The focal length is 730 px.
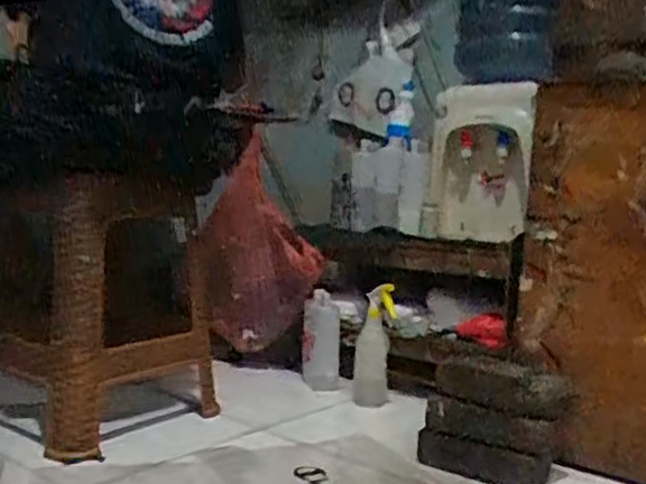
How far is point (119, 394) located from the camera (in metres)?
1.389

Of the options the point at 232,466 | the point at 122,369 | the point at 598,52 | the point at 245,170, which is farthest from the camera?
the point at 245,170

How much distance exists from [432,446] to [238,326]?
0.530m

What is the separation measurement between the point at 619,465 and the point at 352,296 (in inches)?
24.94

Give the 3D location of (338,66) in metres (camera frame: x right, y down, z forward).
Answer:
(0.036, -0.413, 1.731)

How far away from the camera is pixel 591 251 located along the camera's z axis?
3.613 feet

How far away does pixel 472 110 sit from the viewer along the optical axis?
1.389m

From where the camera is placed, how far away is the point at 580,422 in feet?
3.571

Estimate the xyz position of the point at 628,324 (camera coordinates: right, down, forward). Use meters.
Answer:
(0.451, 0.122, 1.074)

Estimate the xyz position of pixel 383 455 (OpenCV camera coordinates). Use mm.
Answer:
(97, 345, 1176)

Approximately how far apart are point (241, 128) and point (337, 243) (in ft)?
0.973

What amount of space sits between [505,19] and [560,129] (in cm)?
31.8

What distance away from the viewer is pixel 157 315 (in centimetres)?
135.5

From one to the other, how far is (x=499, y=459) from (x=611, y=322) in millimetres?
270

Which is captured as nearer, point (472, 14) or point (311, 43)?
point (472, 14)

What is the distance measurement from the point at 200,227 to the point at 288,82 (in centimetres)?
37.3

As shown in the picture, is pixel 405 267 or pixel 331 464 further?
pixel 405 267

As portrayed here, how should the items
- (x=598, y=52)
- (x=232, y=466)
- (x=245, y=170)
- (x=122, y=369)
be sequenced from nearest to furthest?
(x=598, y=52)
(x=232, y=466)
(x=122, y=369)
(x=245, y=170)

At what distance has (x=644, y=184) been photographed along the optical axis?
1.052 metres

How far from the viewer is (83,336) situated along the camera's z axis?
1.199 meters

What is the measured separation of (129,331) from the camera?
1.311 meters

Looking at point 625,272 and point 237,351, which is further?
point 237,351

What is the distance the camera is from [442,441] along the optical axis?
1157mm
